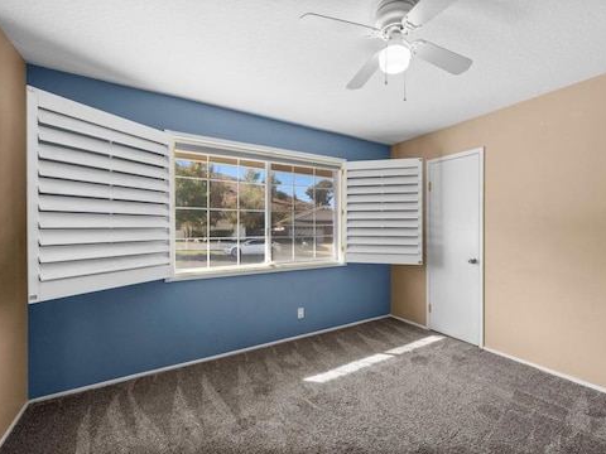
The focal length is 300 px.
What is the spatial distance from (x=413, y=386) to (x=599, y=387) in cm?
136

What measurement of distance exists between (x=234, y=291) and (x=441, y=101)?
2.58 m

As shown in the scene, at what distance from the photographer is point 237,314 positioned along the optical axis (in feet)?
9.64

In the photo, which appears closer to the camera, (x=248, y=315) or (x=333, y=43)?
(x=333, y=43)

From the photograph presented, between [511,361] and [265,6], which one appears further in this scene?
[511,361]

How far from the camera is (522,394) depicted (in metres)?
2.00

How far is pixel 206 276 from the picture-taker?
2.78m

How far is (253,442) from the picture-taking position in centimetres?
176

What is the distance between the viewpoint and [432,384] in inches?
87.6

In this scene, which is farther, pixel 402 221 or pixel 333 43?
pixel 402 221

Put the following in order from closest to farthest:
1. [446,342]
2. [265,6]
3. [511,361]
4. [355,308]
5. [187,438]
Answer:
1. [265,6]
2. [187,438]
3. [511,361]
4. [446,342]
5. [355,308]

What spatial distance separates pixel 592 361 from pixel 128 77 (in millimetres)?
4066

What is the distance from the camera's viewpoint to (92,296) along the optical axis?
2.41m

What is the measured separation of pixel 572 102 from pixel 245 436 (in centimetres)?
331

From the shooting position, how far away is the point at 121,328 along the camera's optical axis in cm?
250

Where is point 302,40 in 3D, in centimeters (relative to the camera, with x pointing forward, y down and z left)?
(178, -111, -1)

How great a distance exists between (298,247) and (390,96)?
5.99ft

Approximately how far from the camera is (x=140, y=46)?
1950 mm

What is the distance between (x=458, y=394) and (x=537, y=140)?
217cm

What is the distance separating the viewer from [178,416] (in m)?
2.04

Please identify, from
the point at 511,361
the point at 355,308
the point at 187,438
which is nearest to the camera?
the point at 187,438

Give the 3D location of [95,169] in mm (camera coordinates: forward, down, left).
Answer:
(2005, -354, 1257)

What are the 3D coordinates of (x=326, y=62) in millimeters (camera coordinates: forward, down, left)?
(1994, -1108, -174)
